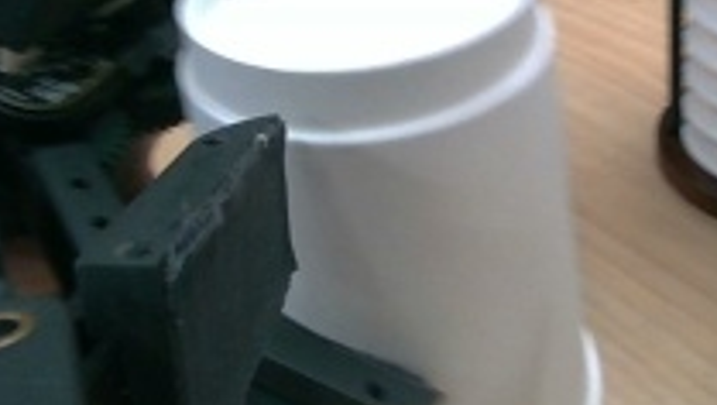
Is the separation between the spot at column 691, row 25 and the camera under 0.1 metres? Return a boolean.
False
Which is the more faraway one, the spot at column 313, row 300 or the spot at column 224, row 396?
The spot at column 313, row 300
Please report the distance between the lens and the cup at column 409, row 207.
0.126 metres
Report the depth difference of the spot at column 629, row 259 with respect to the spot at column 451, row 351.
0.120 metres
depth of the spot at column 715, row 221
0.268 metres
What distance is the spot at column 581, row 197 from the camera at?
0.297 metres
